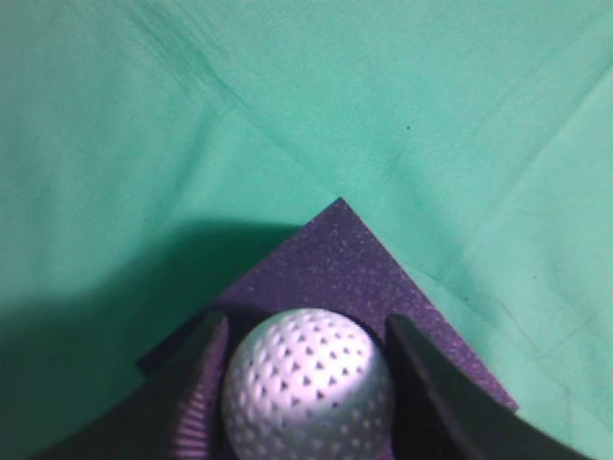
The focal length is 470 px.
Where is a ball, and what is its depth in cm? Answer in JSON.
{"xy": [308, 383], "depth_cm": 9.7}
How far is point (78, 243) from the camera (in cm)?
24.3
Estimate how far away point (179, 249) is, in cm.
23.9
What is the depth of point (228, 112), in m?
0.252
